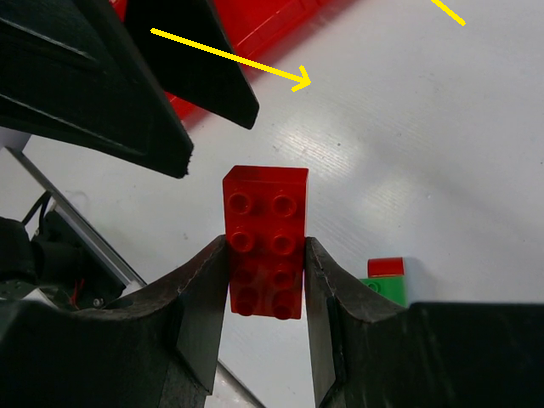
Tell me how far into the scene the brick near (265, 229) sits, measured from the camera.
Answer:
around 0.130 meters
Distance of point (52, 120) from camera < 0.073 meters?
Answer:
nope
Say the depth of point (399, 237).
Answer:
around 0.333 meters
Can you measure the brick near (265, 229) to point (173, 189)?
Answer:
around 0.348 meters
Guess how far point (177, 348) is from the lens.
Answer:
around 0.071 meters
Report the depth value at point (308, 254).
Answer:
around 0.120 meters
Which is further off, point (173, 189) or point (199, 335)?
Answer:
point (173, 189)
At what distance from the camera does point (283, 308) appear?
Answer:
around 0.139 meters
